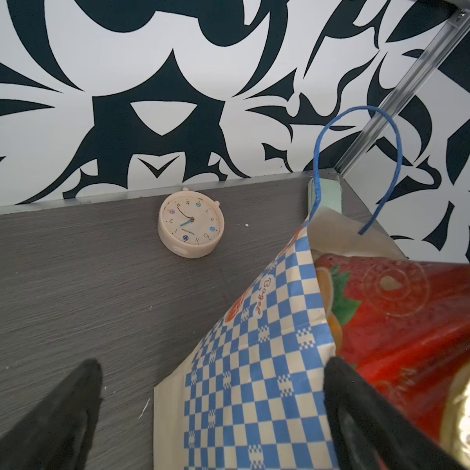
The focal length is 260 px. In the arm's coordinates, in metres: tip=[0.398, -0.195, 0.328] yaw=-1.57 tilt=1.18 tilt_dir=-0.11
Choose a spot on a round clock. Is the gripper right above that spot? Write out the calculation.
Round clock: pixel (192, 230)
Going straight down, the gripper lands at: (143, 439)
Gap right in the picture: about 0.042 m
Gap up in the picture: about 0.285 m
Picture right, in the arm's axes = (cos(yaw), sin(yaw)) = (cos(-1.57), sin(-1.57)) = (0.001, -1.000)
Picture up, in the arm's axes = (-sin(yaw), cos(yaw)) = (1.000, 0.001)
Move = gap right * picture right + gap up * picture up = 0.042 * (0.001, -1.000) + 0.285 * (1.000, 0.001) = (0.285, -0.042) m
New position = tip + move = (0.398, -0.195) + (0.285, -0.042) = (0.683, -0.237) m
Distance to move = sqrt(0.285^2 + (-0.042)^2) = 0.288 m
Lined up (within 0.02 m)? 0.288 >= 0.02, so no
